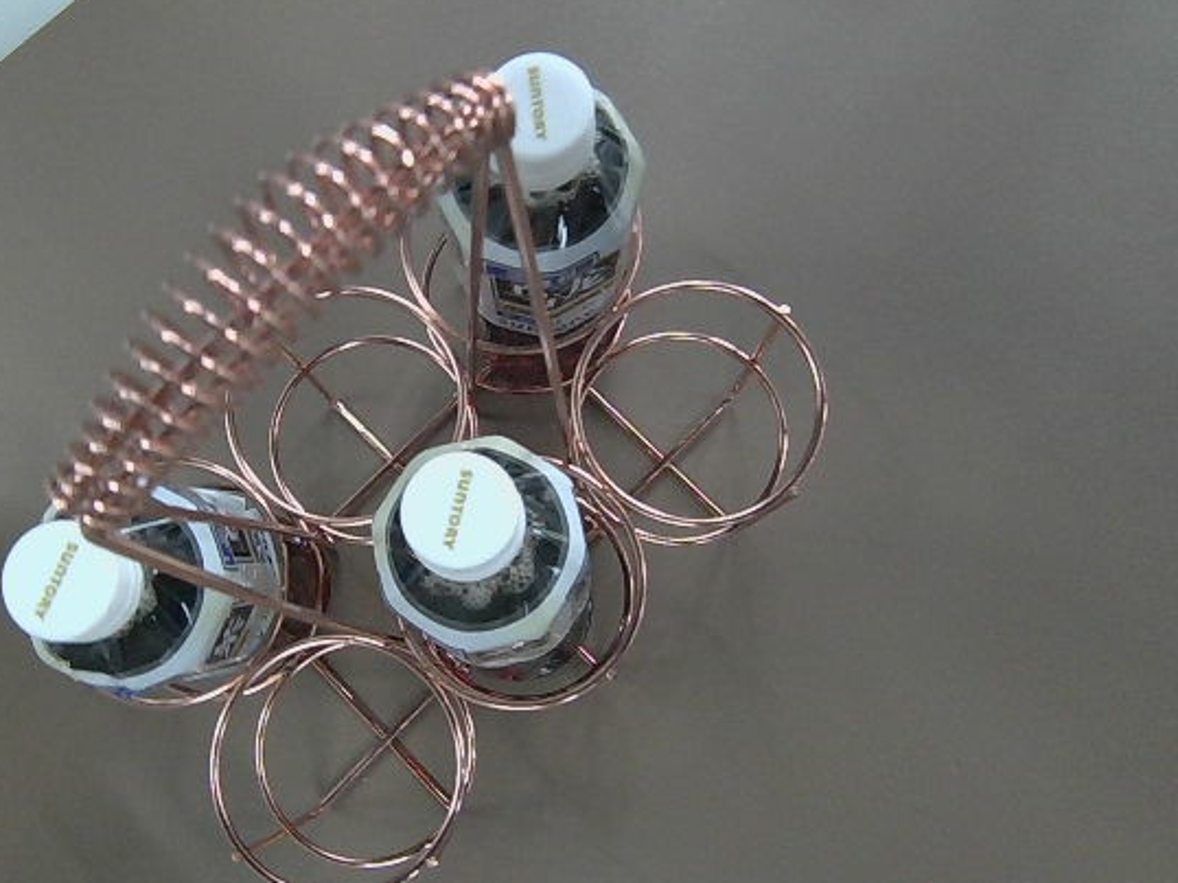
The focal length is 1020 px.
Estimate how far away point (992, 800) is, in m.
0.464
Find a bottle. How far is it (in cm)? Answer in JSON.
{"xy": [480, 531], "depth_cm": 30.2}
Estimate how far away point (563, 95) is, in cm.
32.6
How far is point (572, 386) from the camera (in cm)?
50.2
